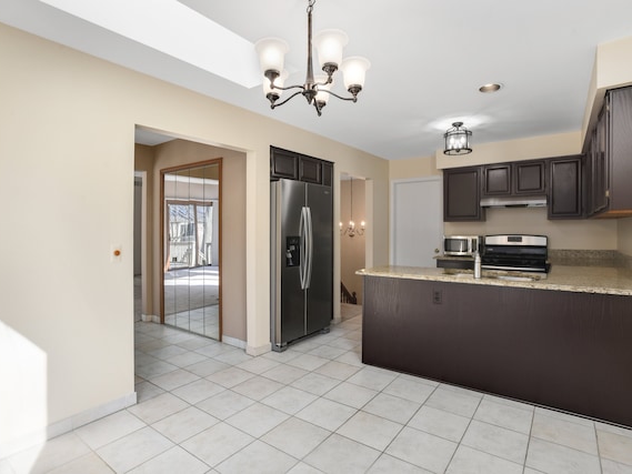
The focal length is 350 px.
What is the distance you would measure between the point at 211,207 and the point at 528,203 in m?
4.20

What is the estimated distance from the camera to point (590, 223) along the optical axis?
478 cm

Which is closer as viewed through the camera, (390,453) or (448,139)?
(390,453)

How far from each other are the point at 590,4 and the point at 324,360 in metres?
3.41

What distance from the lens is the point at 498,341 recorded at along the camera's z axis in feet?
9.55

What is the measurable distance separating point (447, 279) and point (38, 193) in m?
3.10

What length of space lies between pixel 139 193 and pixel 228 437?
27.2 feet

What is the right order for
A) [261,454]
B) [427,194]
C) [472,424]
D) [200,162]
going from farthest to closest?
1. [427,194]
2. [200,162]
3. [472,424]
4. [261,454]

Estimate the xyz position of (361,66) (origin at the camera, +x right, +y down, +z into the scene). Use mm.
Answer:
(254, -965, 1990)

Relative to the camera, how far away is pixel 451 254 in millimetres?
5350

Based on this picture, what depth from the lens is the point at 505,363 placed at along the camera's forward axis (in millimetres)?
2884

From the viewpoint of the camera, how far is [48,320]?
2.23m

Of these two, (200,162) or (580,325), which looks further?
(200,162)

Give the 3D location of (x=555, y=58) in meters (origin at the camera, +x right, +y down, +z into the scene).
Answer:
(1.79, -1.34, 2.69)

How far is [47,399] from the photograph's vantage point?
221 centimetres

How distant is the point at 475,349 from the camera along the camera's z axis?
9.86 ft

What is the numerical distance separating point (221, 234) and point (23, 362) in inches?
91.9

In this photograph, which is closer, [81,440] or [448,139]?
[81,440]

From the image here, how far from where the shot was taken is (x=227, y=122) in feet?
11.2

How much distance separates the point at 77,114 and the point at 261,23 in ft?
4.64

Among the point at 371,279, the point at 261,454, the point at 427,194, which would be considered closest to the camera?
the point at 261,454

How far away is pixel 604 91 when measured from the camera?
261 centimetres

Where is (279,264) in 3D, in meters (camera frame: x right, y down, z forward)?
(-0.41, 0.31, 3.90)
